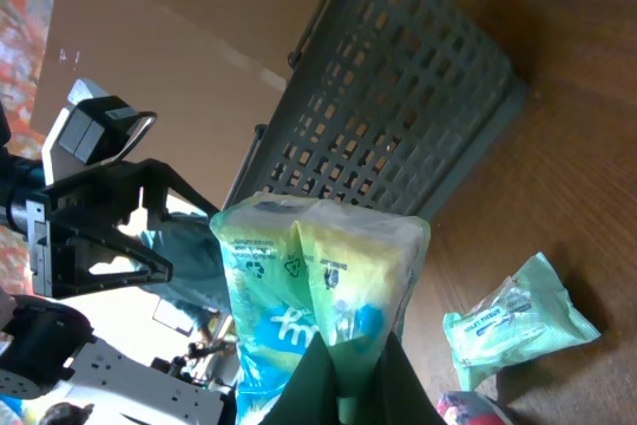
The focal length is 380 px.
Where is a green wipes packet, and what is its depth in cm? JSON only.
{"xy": [524, 324], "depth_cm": 29.1}
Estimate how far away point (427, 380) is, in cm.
41.9
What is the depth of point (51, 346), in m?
0.436
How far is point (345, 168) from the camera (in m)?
0.522
